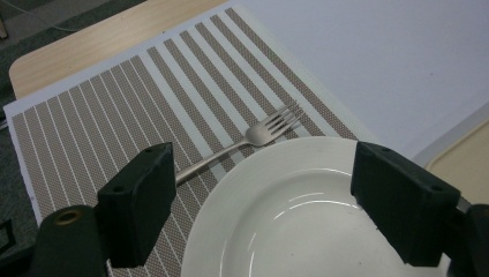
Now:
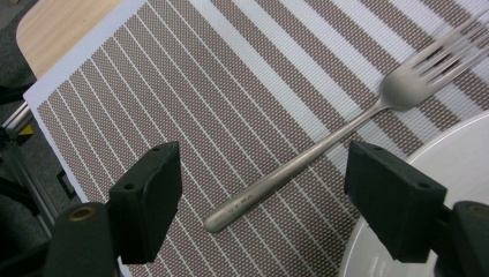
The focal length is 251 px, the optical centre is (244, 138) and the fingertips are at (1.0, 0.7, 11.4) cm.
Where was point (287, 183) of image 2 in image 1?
[182, 184]
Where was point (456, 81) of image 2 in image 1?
[285, 135]
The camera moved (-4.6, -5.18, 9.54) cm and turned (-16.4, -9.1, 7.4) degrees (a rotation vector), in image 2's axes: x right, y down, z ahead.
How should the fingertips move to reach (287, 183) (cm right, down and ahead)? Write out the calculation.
Match in image 1: (182, 184)
Lens distortion: small
With the camera's turn undone = (182, 184) rotated by (16.4, 9.1, -7.4) degrees = (225, 116)
Disparity in y = 116 - 183 = -67 px
Pixels from centre = 116 - 138 = -22 px
Depth = (focal length × move down - pixels from centre × move ahead) / disparity = (251 × (-5.18) - (-22) × 9.54) / (-67) = (-1300.18 - (-209.88)) / (-67) = -1090.3 / (-67) = 16.3 cm
Right of the camera = (x - centre x) × depth / focal length = (287 - 244) × 16.3 / 251 = 2.8 cm
Down from the camera = (y - centre y) × depth / focal length = (183 - 138) × 16.3 / 251 = 2.9 cm
Offset = (right, down, depth) - fingertips = (2.8, 2.9, 16.3) - (1.0, 0.7, 11.4) = (1.8, 2.2, 4.9) cm
If I closed now, would that point be between the fingertips? no
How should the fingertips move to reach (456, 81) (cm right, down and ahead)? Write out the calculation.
Match in image 1: (285, 135)
Lens distortion: small
With the camera's turn undone = (285, 135) rotated by (16.4, 9.1, -7.4) degrees = (325, 51)
Disparity in x = 325 - 456 = -131 px
Pixels from centre = 325 - 244 = 81 px
Depth = (focal length × move right - pixels from centre × move ahead) / disparity = (251 × (-4.6) - 81 × 9.54) / (-131) = (-1154.6 - 772.74) / (-131) = -1927.34 / (-131) = 14.7 cm
Right of the camera = (x - centre x) × depth / focal length = (456 - 244) × 14.7 / 251 = 12.4 cm
Down from the camera = (y - centre y) × depth / focal length = (81 - 138) × 14.7 / 251 = -3.3 cm
Offset = (right, down, depth) - fingertips = (12.4, -3.3, 14.7) - (1.0, 0.7, 11.4) = (11.4, -4.0, 3.3) cm
If I closed now, would that point be between the fingertips? no
